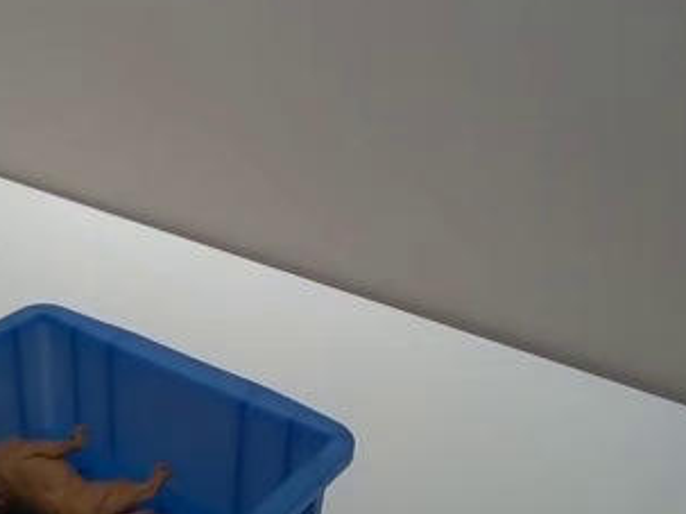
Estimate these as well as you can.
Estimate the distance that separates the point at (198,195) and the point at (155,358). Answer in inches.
11.0 in
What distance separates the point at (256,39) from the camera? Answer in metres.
0.586 m
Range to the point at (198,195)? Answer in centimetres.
65.3 cm
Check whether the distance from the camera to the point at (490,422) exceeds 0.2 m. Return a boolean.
true
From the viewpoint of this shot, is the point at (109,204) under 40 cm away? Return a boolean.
false
